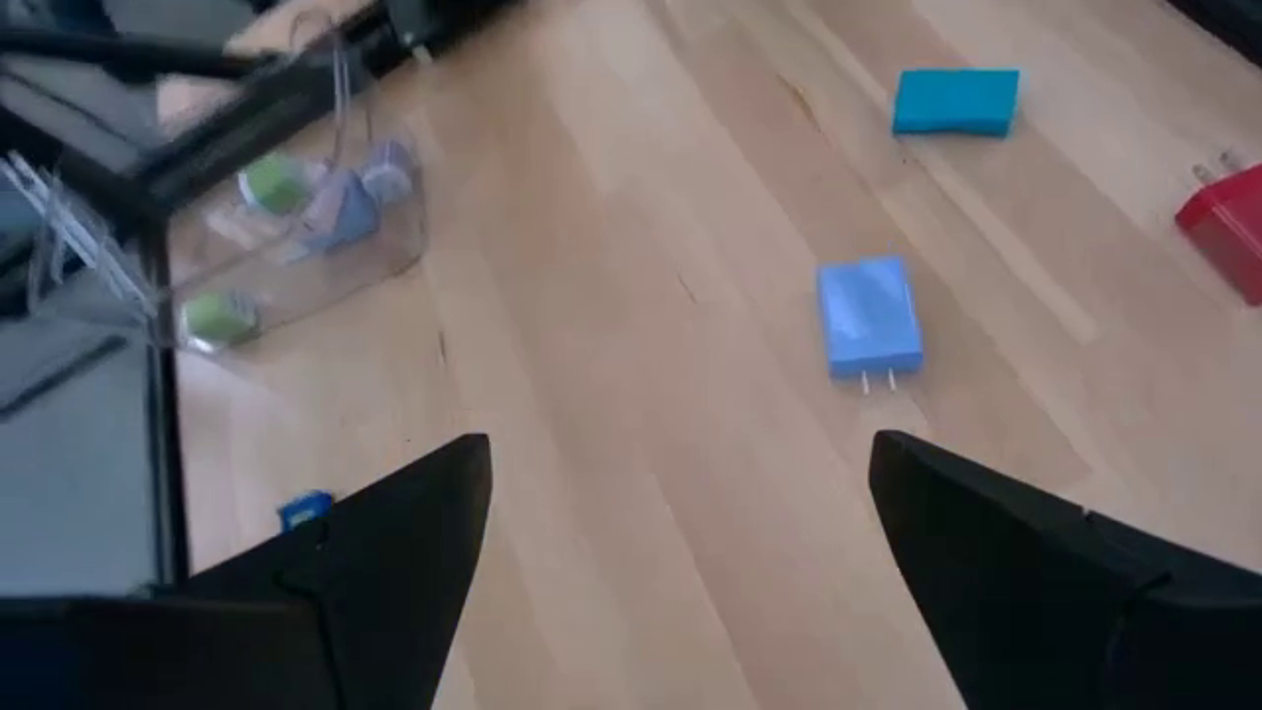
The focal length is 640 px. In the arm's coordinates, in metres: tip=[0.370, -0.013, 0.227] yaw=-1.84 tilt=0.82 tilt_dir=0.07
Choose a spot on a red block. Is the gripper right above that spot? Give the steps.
Red block: at (1219, 215)
Spot straight below the gripper: (814, 565)
Gap right in the picture ≈ 0.198 m
Gap up in the picture ≈ 0.146 m
Picture right, in the arm's axes = (cos(yaw), sin(yaw)) = (cos(-1.84), sin(-1.84)) = (-0.266, -0.964)
Picture up, in the arm's axes = (-sin(yaw), cos(yaw)) = (0.964, -0.266)
Move = gap right * picture right + gap up * picture up = 0.198 * (-0.266, -0.964) + 0.146 * (0.964, -0.266) = (0.088, -0.230) m
Target = tip + move = (0.370, -0.013) + (0.088, -0.230) = (0.458, -0.243) m
Length of the move = sqrt(0.088^2 + (-0.230)^2) = 0.246 m
Lined up (within 0.02 m)? 0.246 >= 0.02, so no
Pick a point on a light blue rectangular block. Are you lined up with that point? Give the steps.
Light blue rectangular block: at (870, 322)
Spot straight below the gripper: (814, 565)
Gap right in the picture ≈ 0.042 m
Gap up in the picture ≈ 0.114 m
Picture right, in the arm's axes = (cos(yaw), sin(yaw)) = (cos(-1.84), sin(-1.84)) = (-0.266, -0.964)
Picture up, in the arm's axes = (-sin(yaw), cos(yaw)) = (0.964, -0.266)
Move = gap right * picture right + gap up * picture up = 0.042 * (-0.266, -0.964) + 0.114 * (0.964, -0.266) = (0.099, -0.071) m
Target = tip + move = (0.370, -0.013) + (0.099, -0.071) = (0.469, -0.084) m
Length of the move = sqrt(0.099^2 + (-0.071)^2) = 0.122 m
Lined up (within 0.02 m)? 0.122 >= 0.02, so no
